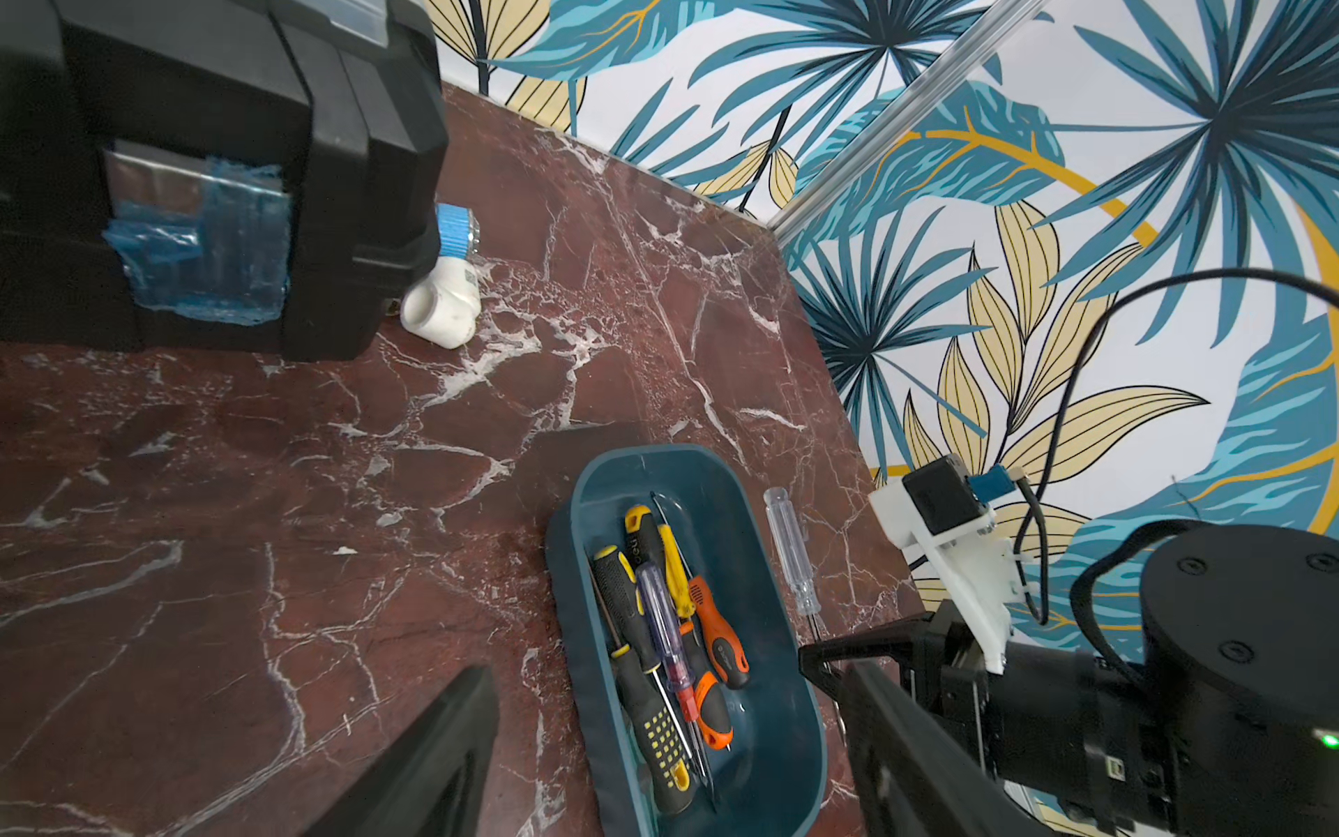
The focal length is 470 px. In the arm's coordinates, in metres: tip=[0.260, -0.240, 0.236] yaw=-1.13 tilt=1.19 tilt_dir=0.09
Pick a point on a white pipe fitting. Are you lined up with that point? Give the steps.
White pipe fitting: at (439, 306)
Spot straight below the gripper: (387, 723)
Offset right in the picture ≈ -0.044 m (measured in the arm's xy plane; from this camera angle, the point appears right of the landing spot)
Offset up in the picture ≈ 0.211 m
Picture right, in the arm's axes = (cos(yaw), sin(yaw)) = (cos(-1.13), sin(-1.13)) = (0.427, -0.904)
Picture up, in the arm's axes = (-sin(yaw), cos(yaw)) = (0.904, 0.427)
Move = offset right × picture right + offset up × picture up = -0.044 × (0.427, -0.904) + 0.211 × (0.904, 0.427) = (0.172, 0.130) m
Goal = tip + move = (0.260, -0.240) + (0.172, 0.130) = (0.432, -0.110) m
Distance to move = √(0.172² + 0.130²) = 0.216 m
Lined up (within 0.02 m)? 0.216 ≥ 0.02, so no
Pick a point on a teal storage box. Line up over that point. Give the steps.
Teal storage box: at (769, 771)
Spot straight below the gripper: (387, 723)
Offset right in the picture ≈ 0.259 m
Offset up in the picture ≈ -0.024 m
Picture right, in the arm's axes = (cos(yaw), sin(yaw)) = (cos(-1.13), sin(-1.13)) = (0.427, -0.904)
Picture up, in the arm's axes = (-sin(yaw), cos(yaw)) = (0.904, 0.427)
Move = offset right × picture right + offset up × picture up = 0.259 × (0.427, -0.904) + (-0.024) × (0.904, 0.427) = (0.089, -0.244) m
Goal = tip + move = (0.260, -0.240) + (0.089, -0.244) = (0.349, -0.484) m
Distance to move = √(0.089² + (-0.244)²) = 0.260 m
Lined up already (within 0.02 m)? 0.260 ≥ 0.02, so no
